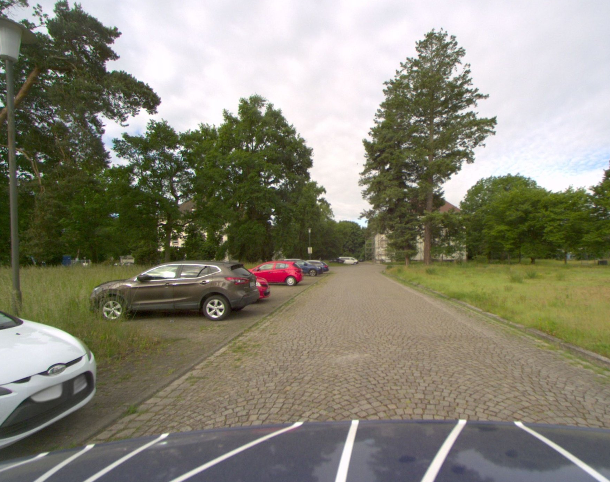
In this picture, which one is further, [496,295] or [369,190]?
[369,190]

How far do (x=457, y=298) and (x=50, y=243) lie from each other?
27.9 m

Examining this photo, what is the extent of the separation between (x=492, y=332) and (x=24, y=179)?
3157cm

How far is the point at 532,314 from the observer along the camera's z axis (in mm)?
7448

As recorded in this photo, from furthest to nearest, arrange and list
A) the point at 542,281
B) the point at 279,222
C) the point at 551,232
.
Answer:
the point at 279,222, the point at 551,232, the point at 542,281

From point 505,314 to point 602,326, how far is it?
6.76 feet

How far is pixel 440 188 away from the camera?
115 ft

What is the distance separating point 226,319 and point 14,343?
502 cm

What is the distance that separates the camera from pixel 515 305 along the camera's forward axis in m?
8.96

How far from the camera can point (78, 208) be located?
5055cm

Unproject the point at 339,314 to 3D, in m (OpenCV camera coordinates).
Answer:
(1.07, 2.16, 9.18)

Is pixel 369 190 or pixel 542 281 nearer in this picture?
pixel 542 281

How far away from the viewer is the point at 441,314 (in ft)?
28.7

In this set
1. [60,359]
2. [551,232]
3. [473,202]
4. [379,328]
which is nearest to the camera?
[60,359]

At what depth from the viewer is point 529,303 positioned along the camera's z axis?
9535 millimetres

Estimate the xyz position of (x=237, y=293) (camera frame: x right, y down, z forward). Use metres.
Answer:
(-1.71, 1.43, 8.73)

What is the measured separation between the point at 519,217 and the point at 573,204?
347 inches

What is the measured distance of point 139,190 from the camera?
35671 millimetres

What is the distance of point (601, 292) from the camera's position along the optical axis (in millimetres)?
10722

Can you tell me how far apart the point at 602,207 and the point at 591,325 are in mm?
31238

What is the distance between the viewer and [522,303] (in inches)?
362

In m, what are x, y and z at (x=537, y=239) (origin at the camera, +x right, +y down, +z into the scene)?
(32.80, -0.32, 40.09)

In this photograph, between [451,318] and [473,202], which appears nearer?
[451,318]
